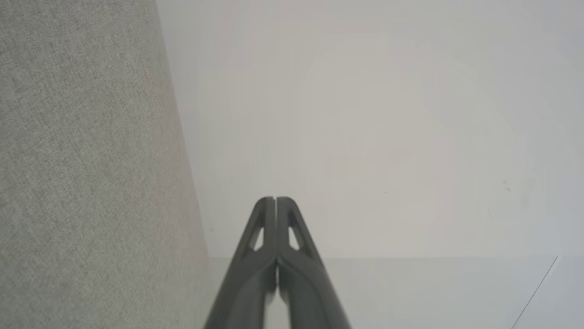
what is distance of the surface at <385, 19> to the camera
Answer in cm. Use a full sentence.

Measured from the camera, the surface at <385, 19> is 49.9 cm away.

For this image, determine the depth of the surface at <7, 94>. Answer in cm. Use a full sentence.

Measured from the camera, the surface at <7, 94> is 14.7 cm away.

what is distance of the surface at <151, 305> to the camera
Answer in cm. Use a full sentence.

Looking through the camera, the surface at <151, 305> is about 28.7 cm away.

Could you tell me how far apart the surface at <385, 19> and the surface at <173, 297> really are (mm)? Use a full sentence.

The distance from the surface at <385, 19> to the surface at <173, 297> is 474 mm.

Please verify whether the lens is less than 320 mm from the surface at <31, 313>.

yes

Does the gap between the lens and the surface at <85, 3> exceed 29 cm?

no

